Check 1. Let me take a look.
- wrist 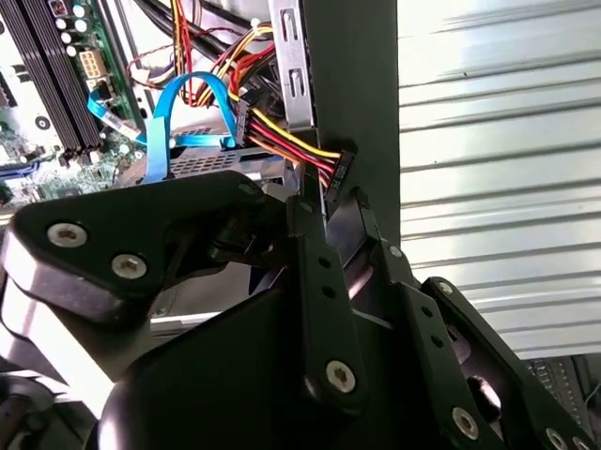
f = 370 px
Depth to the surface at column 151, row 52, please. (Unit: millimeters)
Its depth is about 299 mm.
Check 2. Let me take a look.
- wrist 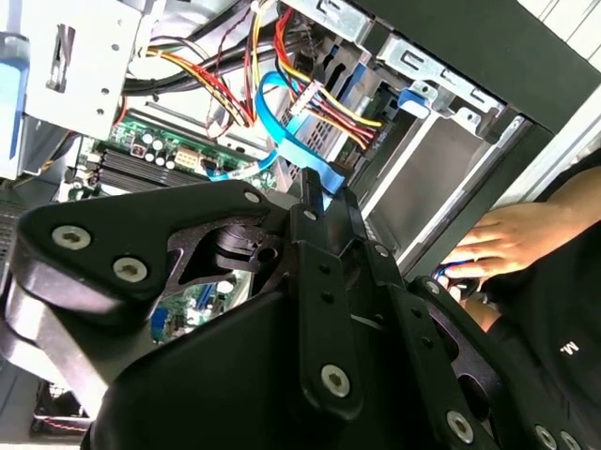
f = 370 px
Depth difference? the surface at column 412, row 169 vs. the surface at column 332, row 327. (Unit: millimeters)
236 mm.
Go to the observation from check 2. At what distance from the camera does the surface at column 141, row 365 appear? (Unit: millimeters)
Somewhere near 61 mm.
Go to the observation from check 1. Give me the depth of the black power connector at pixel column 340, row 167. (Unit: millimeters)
About 157 mm.
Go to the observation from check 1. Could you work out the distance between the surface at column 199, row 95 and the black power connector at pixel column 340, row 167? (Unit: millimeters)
154 mm
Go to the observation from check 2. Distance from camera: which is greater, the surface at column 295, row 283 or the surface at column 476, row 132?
Looks like the surface at column 476, row 132.
